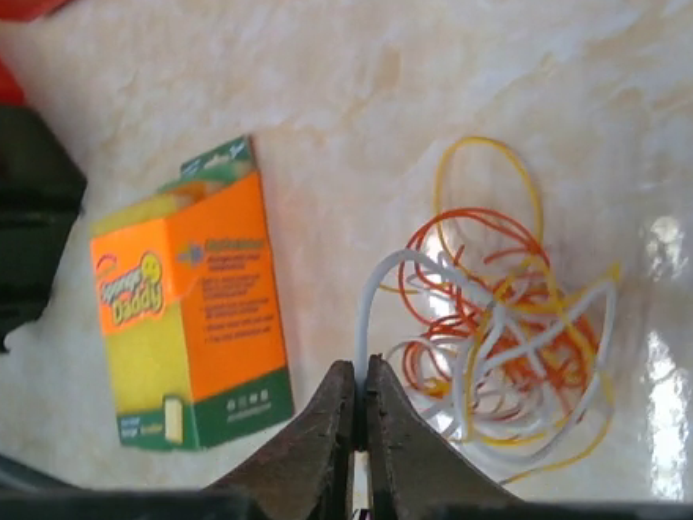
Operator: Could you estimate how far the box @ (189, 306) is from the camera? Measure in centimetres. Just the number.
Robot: 29.9
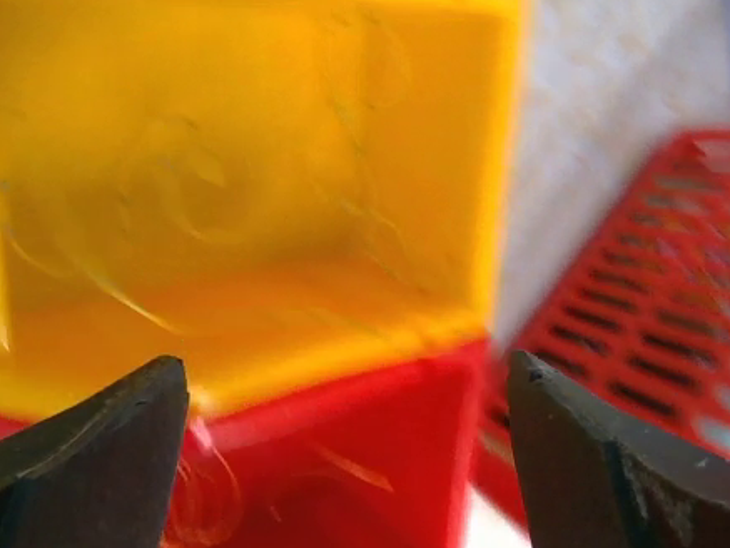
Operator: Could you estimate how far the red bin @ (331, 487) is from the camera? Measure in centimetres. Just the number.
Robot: 31.6
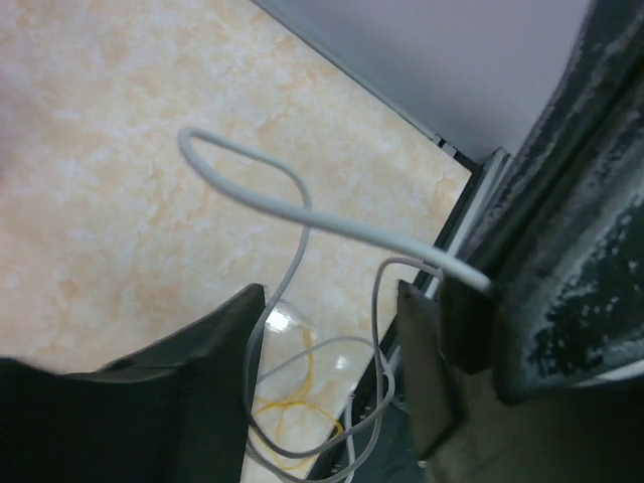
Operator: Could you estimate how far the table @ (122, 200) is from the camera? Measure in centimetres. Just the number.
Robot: 39.4
